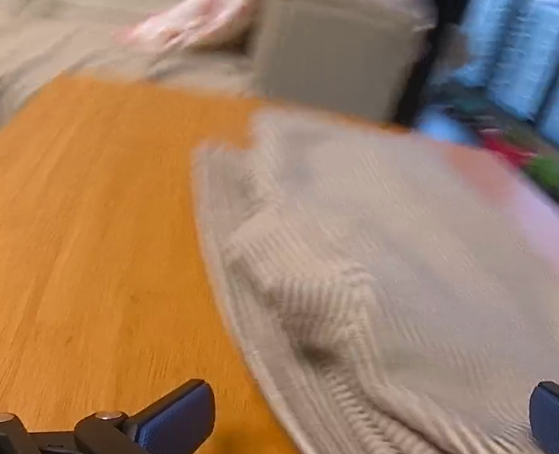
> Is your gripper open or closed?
Your gripper is open.
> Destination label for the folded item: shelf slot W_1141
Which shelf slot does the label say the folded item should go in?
W_1141
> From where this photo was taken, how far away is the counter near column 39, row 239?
Approximately 24.2 centimetres
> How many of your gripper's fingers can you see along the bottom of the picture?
Two
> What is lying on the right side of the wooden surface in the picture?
A beige ribbed knit fabric
